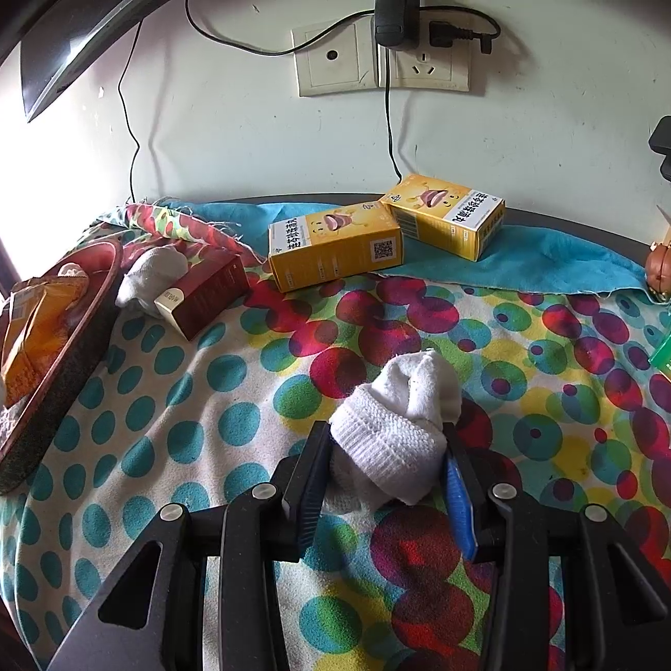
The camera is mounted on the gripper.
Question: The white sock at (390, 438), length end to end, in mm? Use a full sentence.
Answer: Measured along its longest side, the white sock at (390, 438) is about 60 millimeters.

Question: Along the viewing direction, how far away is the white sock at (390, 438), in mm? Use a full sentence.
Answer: The distance from the camera to the white sock at (390, 438) comes out to 99 millimeters.

